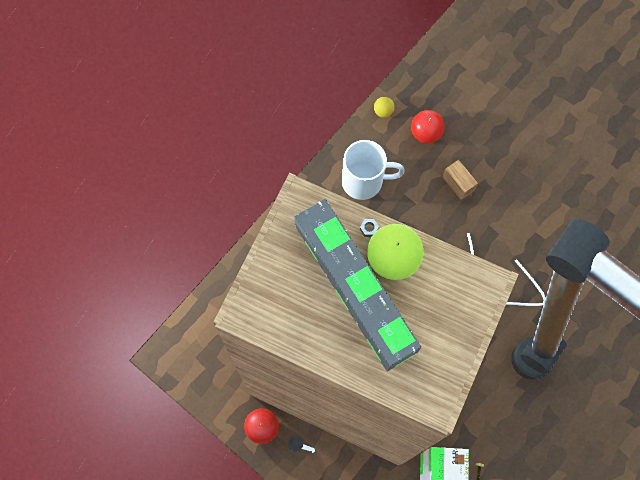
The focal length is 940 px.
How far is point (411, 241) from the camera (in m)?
1.059
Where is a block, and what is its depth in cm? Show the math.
Position in the image: (459, 179)
Edges: (449, 166), (470, 193)
Size in pixels = sqrt((470 - 449)^2 + (193 - 166)^2) = 34 px
Actual size ≈ 6.5 cm
Depth = focal length * actual size / size in pixels = 940 * 6.5 / 34 = 179.7 cm
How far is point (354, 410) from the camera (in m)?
1.221
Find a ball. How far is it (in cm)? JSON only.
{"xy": [384, 107], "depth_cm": 180.1}
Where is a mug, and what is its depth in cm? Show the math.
Position in the image: (366, 166)
Edges: (345, 190), (384, 152)
Size in pixels = sqrt((384 - 345)^2 + (190 - 152)^2) = 54 px
Actual size ≈ 10.3 cm
Depth = focal length * actual size / size in pixels = 940 * 10.3 / 54 = 179.3 cm
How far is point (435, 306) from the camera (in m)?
1.095
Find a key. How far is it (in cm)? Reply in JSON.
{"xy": [298, 445], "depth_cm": 165.3}
